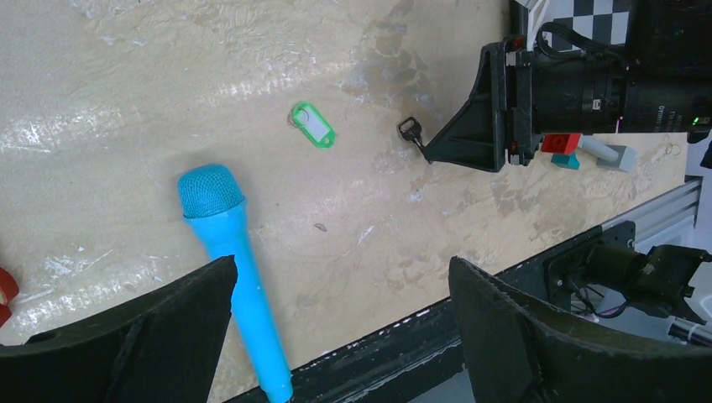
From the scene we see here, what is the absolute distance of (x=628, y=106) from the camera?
0.781ft

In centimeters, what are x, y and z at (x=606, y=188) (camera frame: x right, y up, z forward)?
(37.2, 2.5, 54.3)

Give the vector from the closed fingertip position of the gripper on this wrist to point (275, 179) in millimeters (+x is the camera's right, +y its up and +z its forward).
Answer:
(-70, 47, 178)

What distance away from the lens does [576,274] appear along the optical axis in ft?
1.721

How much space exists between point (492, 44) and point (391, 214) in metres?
0.190

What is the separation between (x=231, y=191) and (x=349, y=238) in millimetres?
139

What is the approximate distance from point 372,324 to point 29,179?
32.9cm

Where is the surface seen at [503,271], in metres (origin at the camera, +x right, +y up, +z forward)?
(0.190, -0.090, 0.483)

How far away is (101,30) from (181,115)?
7.4cm

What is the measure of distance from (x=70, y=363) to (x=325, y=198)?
29.2 centimetres

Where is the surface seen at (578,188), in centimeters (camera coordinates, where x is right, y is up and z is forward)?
(31.1, 2.3, 51.4)

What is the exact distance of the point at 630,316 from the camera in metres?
0.639

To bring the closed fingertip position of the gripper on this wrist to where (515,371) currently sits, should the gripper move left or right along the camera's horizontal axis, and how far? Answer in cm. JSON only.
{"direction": "right", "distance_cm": 4.5}

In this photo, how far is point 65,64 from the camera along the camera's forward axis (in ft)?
0.812

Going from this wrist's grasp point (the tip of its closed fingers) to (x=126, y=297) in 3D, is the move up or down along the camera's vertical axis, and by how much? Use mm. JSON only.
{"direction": "down", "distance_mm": 52}

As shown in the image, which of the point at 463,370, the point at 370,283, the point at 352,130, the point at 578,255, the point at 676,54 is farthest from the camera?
the point at 578,255

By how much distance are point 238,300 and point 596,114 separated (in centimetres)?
30.7

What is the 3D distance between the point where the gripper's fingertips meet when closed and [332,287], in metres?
0.236

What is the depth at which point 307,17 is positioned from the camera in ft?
1.013

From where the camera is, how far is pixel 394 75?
35.4 cm

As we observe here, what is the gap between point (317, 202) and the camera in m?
0.348

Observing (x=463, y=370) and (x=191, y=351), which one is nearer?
(x=191, y=351)

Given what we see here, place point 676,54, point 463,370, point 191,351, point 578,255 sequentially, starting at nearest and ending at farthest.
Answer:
point 191,351 < point 676,54 < point 463,370 < point 578,255

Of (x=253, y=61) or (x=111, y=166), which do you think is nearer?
(x=111, y=166)

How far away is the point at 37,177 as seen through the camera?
9.99 inches

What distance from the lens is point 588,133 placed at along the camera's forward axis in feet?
0.882

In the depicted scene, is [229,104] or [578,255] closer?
[229,104]
